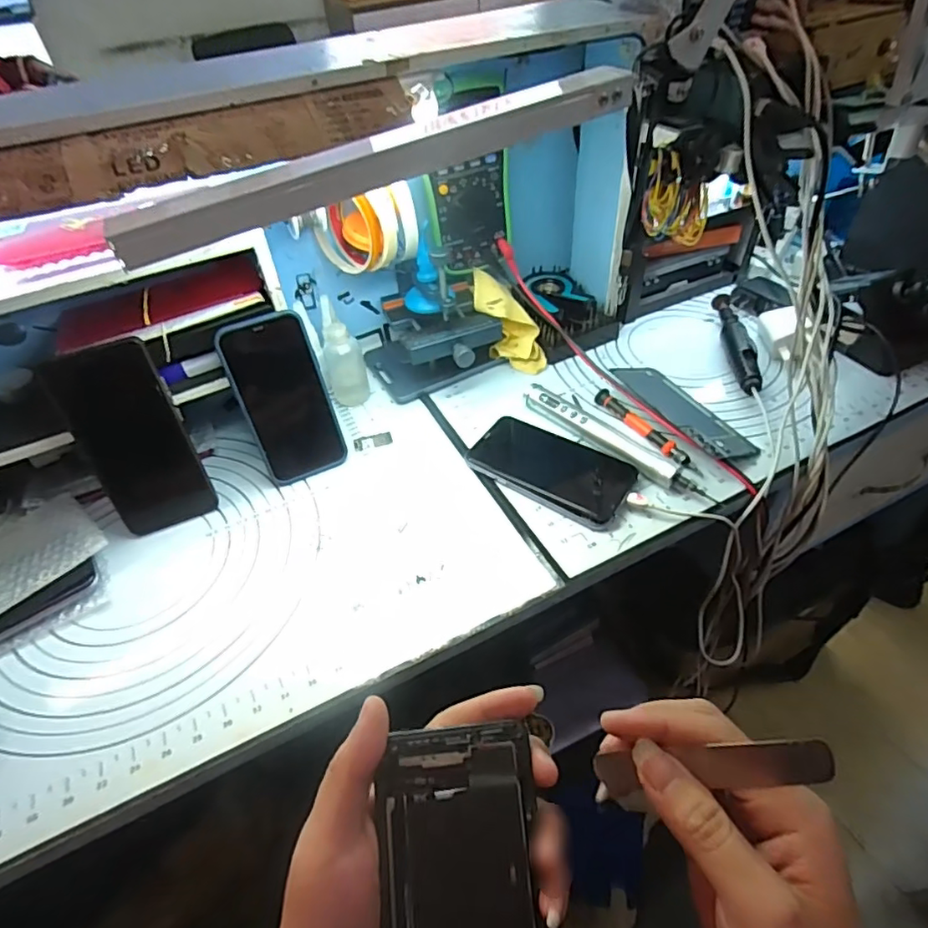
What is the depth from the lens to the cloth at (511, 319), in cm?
61.8
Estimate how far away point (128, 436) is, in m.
0.47
